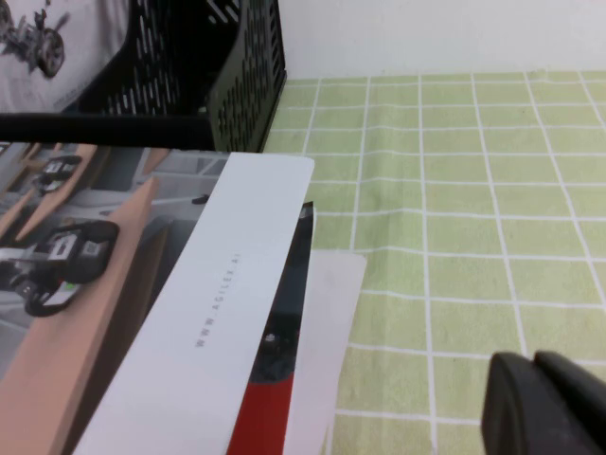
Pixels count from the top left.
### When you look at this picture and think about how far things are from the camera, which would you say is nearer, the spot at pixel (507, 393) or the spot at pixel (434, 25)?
spot at pixel (507, 393)

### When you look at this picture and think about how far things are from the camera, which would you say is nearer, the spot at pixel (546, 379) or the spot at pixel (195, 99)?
spot at pixel (546, 379)

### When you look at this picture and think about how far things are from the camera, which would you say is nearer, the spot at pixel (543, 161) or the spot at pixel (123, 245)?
spot at pixel (123, 245)

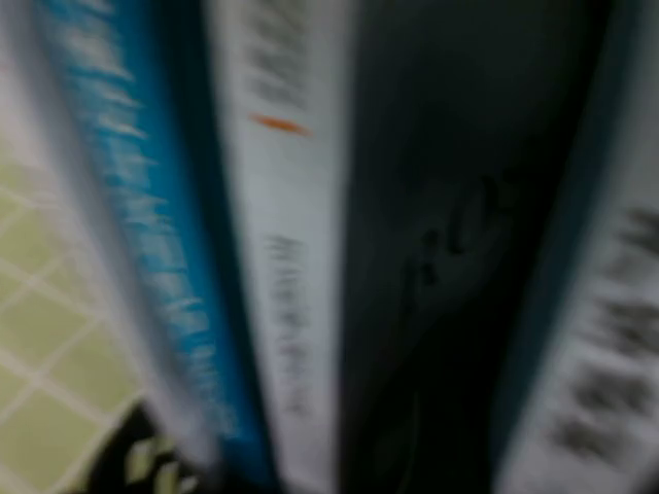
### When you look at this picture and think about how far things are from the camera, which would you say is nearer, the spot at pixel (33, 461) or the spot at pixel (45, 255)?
spot at pixel (33, 461)

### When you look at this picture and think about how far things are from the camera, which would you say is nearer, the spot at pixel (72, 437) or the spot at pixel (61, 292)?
spot at pixel (72, 437)

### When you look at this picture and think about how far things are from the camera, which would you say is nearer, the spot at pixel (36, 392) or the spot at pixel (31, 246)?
spot at pixel (36, 392)

